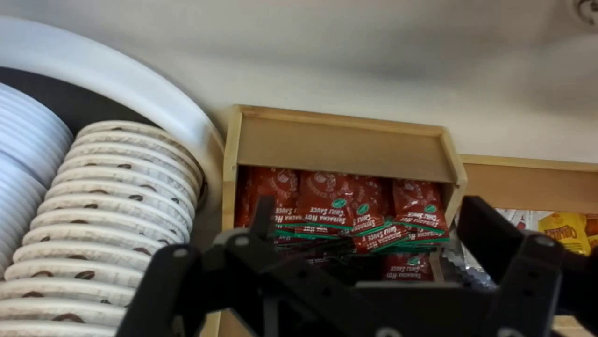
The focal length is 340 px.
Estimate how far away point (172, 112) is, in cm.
21.0
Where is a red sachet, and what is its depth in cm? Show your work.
Pixel: (416, 194)
Edges: (419, 227), (421, 181)
Apparent span = sqrt((421 - 419)^2 + (227 - 181)^2) = 46 px
Actual span: about 3.3 cm
Depth = focal length * actual span / apparent span = 340 * 3.3 / 46 = 24.4 cm
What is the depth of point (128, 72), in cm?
19.4
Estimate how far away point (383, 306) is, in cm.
8.3
